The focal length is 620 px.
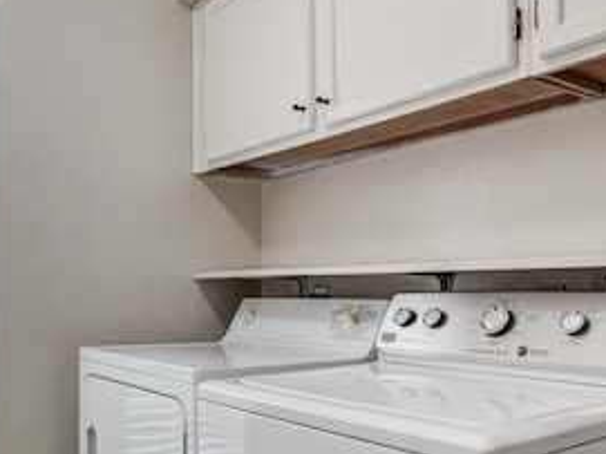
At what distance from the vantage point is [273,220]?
8.44 ft

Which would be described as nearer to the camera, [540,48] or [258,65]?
[540,48]

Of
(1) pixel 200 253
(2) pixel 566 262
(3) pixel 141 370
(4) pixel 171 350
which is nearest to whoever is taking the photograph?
(2) pixel 566 262

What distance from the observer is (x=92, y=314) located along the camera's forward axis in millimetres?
2117

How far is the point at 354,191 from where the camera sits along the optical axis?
87.1 inches

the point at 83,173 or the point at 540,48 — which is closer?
the point at 540,48

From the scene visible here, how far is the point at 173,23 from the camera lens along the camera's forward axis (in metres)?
2.46

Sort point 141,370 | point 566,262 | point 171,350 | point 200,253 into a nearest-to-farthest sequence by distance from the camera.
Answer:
point 566,262
point 141,370
point 171,350
point 200,253

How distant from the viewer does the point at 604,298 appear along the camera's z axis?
1.34m

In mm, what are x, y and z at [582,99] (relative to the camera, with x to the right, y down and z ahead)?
(676, -302, 1615)

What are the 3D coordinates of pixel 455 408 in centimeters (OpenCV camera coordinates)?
(25, 31, 103)

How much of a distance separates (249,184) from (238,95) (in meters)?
0.49

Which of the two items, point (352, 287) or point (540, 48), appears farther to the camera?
point (352, 287)

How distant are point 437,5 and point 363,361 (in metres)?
0.93

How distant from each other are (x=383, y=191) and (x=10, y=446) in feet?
4.85

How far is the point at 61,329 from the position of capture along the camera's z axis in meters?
2.04

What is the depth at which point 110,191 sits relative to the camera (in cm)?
221

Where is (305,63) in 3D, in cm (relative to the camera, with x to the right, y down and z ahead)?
(0, -48, 193)

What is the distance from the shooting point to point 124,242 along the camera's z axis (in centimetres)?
222

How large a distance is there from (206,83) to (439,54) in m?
1.10

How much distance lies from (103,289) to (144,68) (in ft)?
2.75

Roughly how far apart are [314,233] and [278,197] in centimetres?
28

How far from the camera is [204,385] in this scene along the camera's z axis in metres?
1.34
